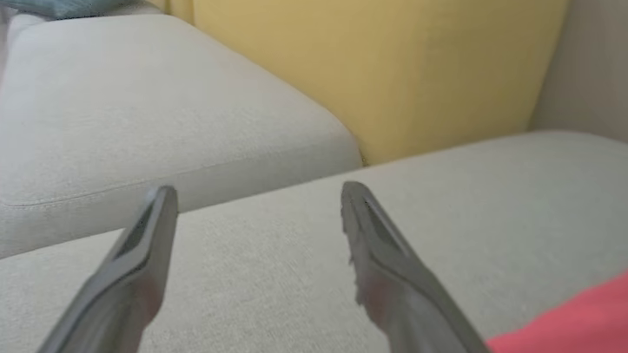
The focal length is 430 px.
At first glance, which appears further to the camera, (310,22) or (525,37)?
(310,22)

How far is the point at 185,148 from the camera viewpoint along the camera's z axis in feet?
1.883

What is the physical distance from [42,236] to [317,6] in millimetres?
605

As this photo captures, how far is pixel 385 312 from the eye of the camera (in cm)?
8.4

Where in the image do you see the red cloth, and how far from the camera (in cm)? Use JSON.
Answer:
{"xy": [614, 342], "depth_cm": 27.3}

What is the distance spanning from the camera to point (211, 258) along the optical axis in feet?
1.146

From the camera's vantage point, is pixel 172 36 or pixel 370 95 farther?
pixel 172 36

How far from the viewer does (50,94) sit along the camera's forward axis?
68.0cm

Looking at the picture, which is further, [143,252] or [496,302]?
[496,302]

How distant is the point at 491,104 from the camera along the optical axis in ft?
2.371

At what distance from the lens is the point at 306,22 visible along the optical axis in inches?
33.00

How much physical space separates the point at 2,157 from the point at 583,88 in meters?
0.915

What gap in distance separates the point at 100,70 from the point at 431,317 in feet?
2.824

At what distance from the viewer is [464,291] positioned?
0.330m

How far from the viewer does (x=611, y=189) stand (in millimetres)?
496

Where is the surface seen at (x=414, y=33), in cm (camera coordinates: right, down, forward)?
(14.2, -20.5, 62.1)

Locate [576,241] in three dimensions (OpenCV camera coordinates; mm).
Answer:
(228, 57, 401)
